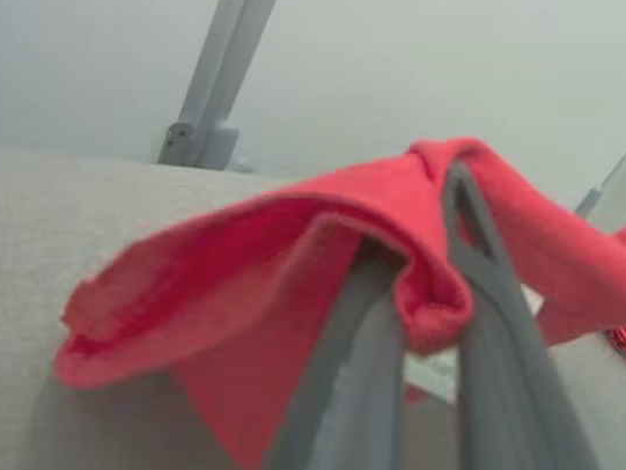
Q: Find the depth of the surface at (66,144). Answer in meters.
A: roughly 0.794 m
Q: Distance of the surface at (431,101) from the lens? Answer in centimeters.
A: roughly 96.3 cm
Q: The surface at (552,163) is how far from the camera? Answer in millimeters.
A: roughly 1202 mm
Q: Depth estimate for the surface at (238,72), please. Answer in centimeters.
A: roughly 80.6 cm
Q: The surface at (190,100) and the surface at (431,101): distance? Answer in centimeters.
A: roughly 41.1 cm
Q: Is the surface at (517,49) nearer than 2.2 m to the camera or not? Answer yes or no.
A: yes
